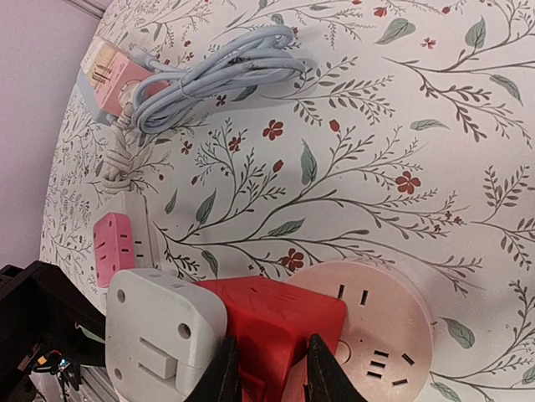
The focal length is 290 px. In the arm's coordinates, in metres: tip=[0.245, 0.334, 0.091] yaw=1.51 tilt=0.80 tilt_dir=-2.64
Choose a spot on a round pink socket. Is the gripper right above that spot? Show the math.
Round pink socket: pixel (385, 345)
Spot straight below the gripper: (272, 346)
Gap right in the image ≈ 0.035 m
Gap up in the image ≈ -0.014 m
Image right, in the arm's axes = (cos(yaw), sin(yaw)) = (cos(1.51), sin(1.51)) = (0.061, 0.998)
Image up, in the arm's axes = (-sin(yaw), cos(yaw)) = (-0.998, 0.061)
Move = gap right · image right + gap up · image up = 0.035 · (0.061, 0.998) + (-0.014) · (-0.998, 0.061) = (0.016, 0.034) m
Target = tip + move = (0.245, 0.334) + (0.016, 0.034) = (0.261, 0.368) m
Distance to move = √(0.016² + 0.034²) = 0.038 m
Lined up (within 0.02 m)? 0.038 ≥ 0.02, so no
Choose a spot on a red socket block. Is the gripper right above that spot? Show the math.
Red socket block: pixel (276, 316)
Spot straight below the gripper: (272, 346)
Gap right in the image ≈ 0.002 m
Gap up in the image ≈ 0.011 m
Image right, in the arm's axes = (cos(yaw), sin(yaw)) = (cos(1.51), sin(1.51)) = (0.061, 0.998)
Image up, in the arm's axes = (-sin(yaw), cos(yaw)) = (-0.998, 0.061)
Move = gap right · image right + gap up · image up = 0.002 · (0.061, 0.998) + 0.011 · (-0.998, 0.061) = (-0.011, 0.003) m
Target = tip + move = (0.245, 0.334) + (-0.011, 0.003) = (0.234, 0.337) m
Distance to move = √((-0.011)² + 0.003²) = 0.011 m
Lined up (within 0.02 m)? 0.011 < 0.02, so yes
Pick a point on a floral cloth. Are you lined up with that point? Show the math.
Floral cloth: pixel (390, 155)
Spot straight below the gripper: (272, 346)
Gap right in the image ≈ 0.042 m
Gap up in the image ≈ 0.092 m
Image right, in the arm's axes = (cos(yaw), sin(yaw)) = (cos(1.51), sin(1.51)) = (0.061, 0.998)
Image up, in the arm's axes = (-sin(yaw), cos(yaw)) = (-0.998, 0.061)
Move = gap right · image right + gap up · image up = 0.042 · (0.061, 0.998) + 0.092 · (-0.998, 0.061) = (-0.089, 0.048) m
Target = tip + move = (0.245, 0.334) + (-0.089, 0.048) = (0.156, 0.382) m
Distance to move = √((-0.089)² + 0.048²) = 0.101 m
Lined up (within 0.02 m)? 0.101 ≥ 0.02, so no
